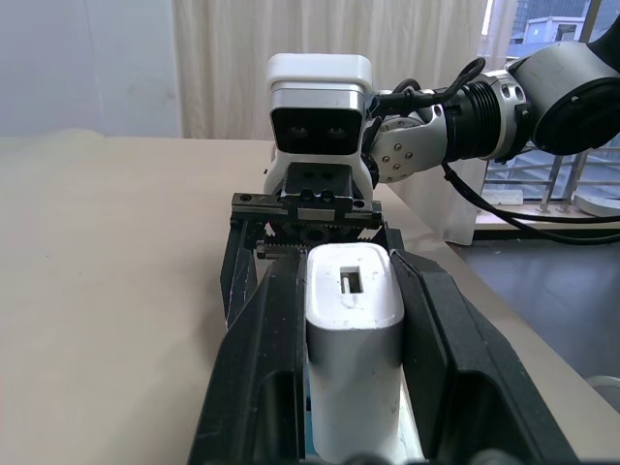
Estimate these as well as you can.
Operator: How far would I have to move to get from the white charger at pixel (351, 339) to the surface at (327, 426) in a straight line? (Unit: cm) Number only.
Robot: 3.1
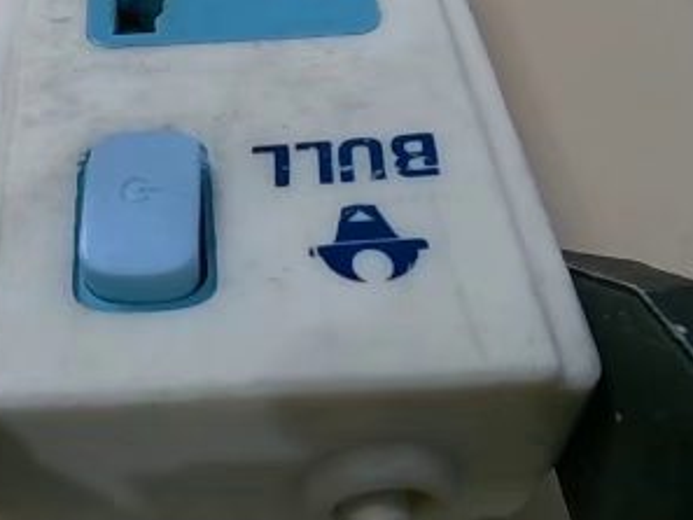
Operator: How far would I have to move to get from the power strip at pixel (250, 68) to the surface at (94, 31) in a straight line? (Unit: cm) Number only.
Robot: 1.8
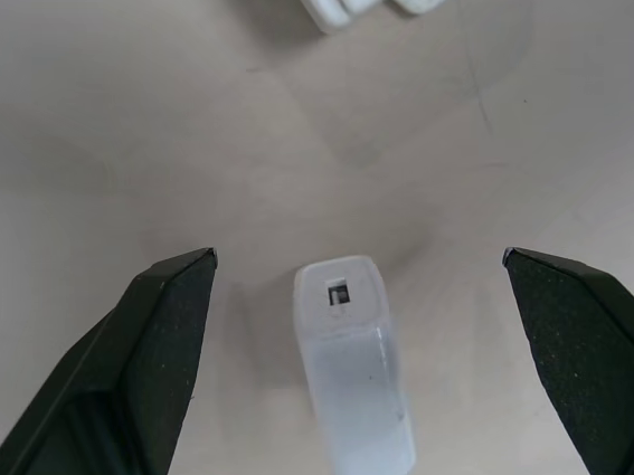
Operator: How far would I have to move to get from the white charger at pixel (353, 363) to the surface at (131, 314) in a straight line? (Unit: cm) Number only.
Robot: 4.5
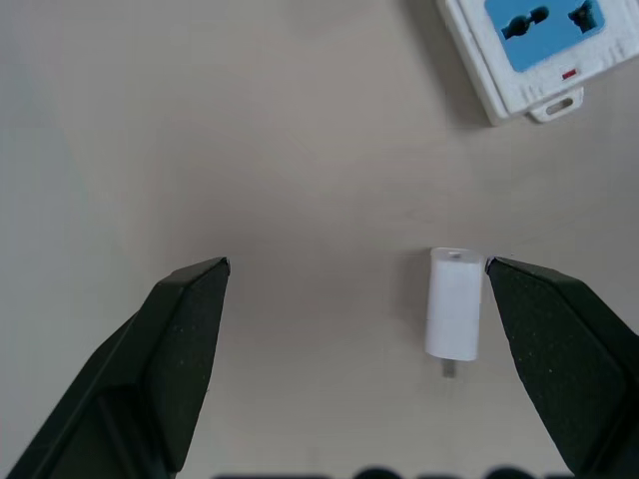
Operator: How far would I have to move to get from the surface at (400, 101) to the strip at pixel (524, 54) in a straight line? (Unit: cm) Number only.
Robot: 5.6
